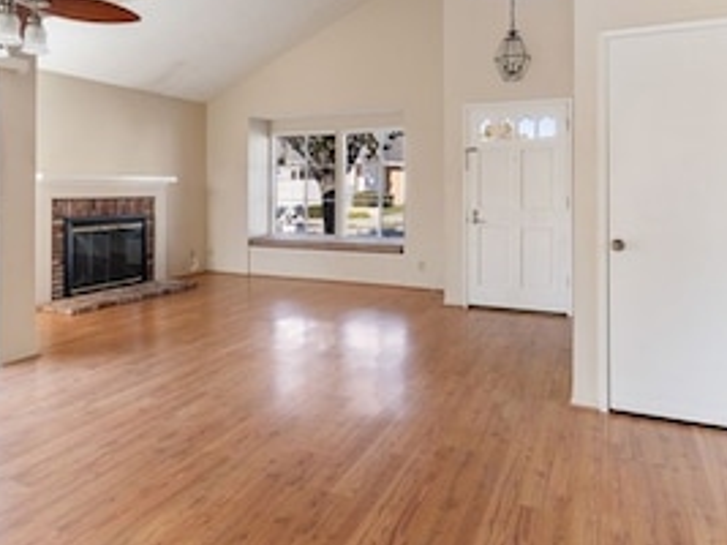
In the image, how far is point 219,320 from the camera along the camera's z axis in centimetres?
595

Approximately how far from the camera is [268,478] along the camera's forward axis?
113 inches

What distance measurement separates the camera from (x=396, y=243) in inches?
315

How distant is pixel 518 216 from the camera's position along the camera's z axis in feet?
22.2

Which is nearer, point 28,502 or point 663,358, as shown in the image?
point 28,502

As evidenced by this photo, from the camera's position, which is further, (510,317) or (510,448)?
(510,317)

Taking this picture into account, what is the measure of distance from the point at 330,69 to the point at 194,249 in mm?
3014

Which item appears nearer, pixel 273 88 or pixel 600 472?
pixel 600 472

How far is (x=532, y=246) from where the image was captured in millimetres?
6736

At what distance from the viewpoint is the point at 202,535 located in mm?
2397

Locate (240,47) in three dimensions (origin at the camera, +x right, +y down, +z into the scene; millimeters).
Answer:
(-1499, -2706, 7339)

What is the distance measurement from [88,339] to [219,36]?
3636mm

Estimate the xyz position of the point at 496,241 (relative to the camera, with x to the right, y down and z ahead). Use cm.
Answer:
(127, -37, 685)

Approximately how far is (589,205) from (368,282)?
4383mm

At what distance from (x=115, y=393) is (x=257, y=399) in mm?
854

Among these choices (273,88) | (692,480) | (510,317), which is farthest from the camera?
(273,88)

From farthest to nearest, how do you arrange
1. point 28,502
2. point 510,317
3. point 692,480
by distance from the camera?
1. point 510,317
2. point 692,480
3. point 28,502

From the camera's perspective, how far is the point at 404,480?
115 inches

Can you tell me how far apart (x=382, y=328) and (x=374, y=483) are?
2952 mm

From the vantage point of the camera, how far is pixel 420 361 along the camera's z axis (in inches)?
190

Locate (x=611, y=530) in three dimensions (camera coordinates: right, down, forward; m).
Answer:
(0.85, 0.89, 2.64)

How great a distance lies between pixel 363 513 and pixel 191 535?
2.14 feet

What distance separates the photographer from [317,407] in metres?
3.76
